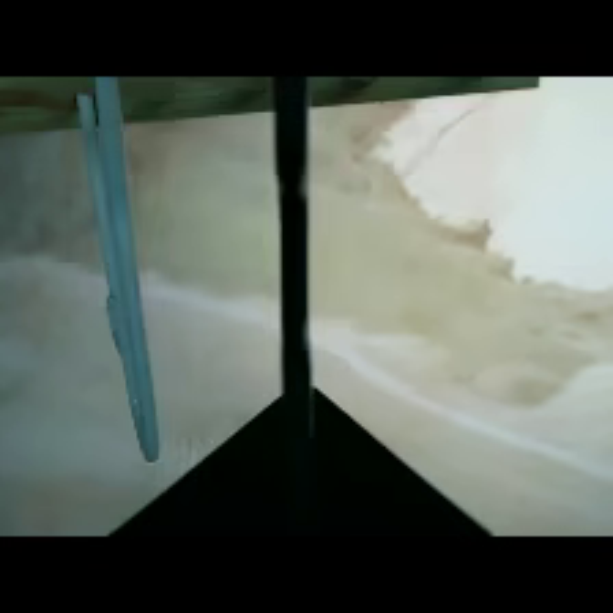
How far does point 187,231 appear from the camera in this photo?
288 millimetres

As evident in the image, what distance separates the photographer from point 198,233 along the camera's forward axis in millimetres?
286

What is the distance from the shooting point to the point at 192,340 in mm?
301

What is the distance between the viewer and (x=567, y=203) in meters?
0.238

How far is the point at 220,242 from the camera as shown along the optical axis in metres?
0.285

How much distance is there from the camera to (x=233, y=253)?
0.932 feet

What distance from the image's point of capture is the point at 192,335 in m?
0.300

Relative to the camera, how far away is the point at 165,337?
0.305 metres
